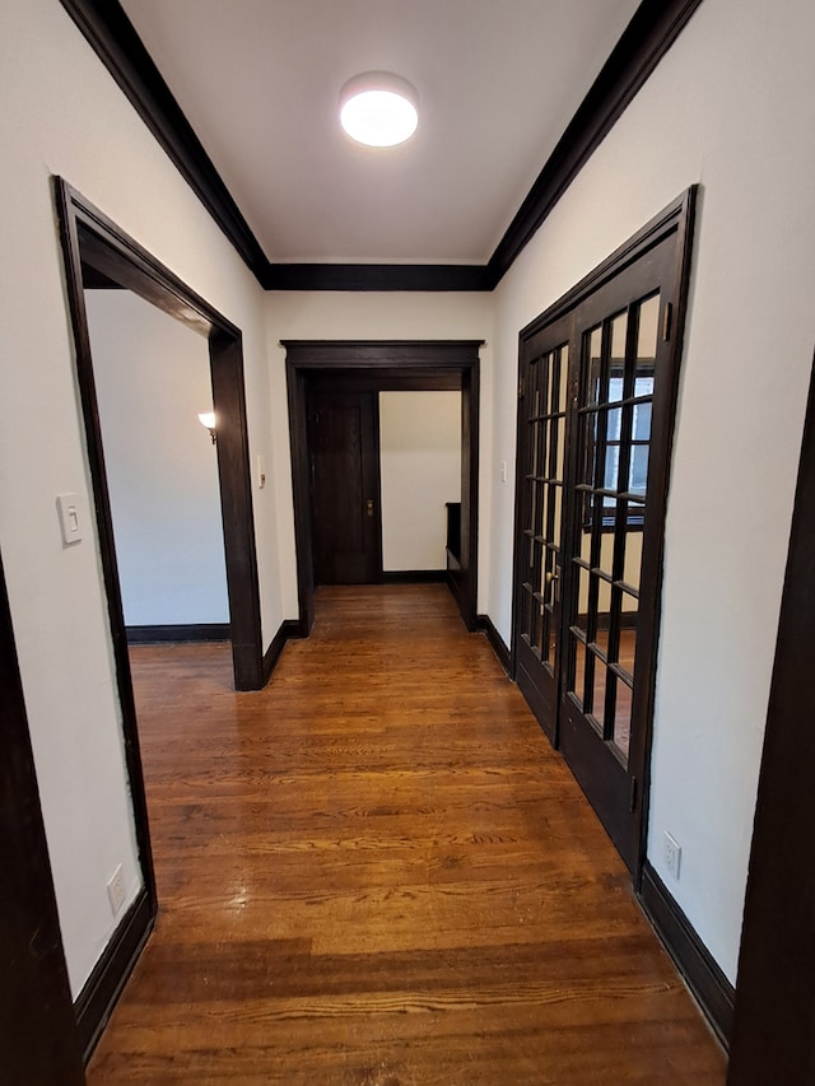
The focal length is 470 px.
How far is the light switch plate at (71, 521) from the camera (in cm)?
118.3
